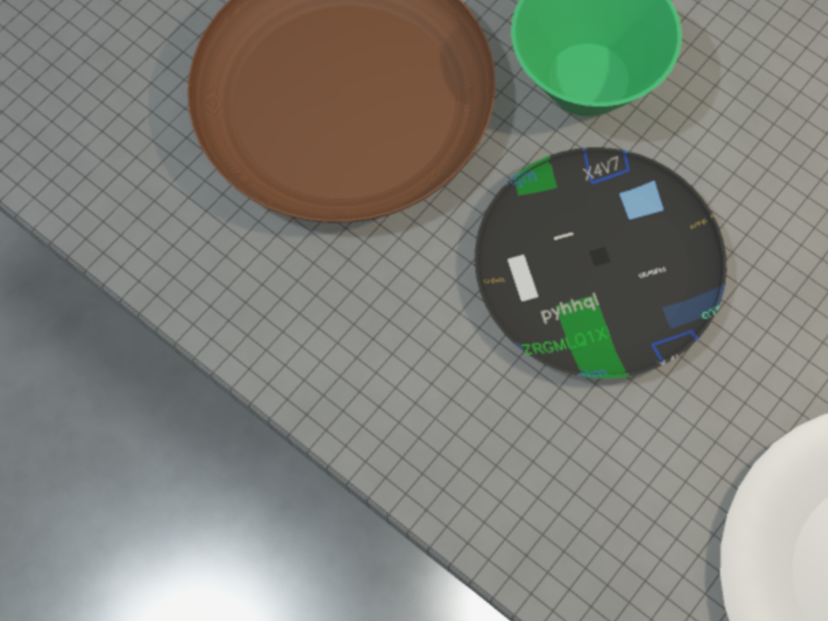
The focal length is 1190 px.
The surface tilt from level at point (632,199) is 1 degree.
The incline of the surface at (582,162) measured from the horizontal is 31 degrees.
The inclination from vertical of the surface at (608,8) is 25 degrees.
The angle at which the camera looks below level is 68 degrees.
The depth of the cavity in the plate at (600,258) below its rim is 15 millimeters.
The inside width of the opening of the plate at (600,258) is 196 millimeters.
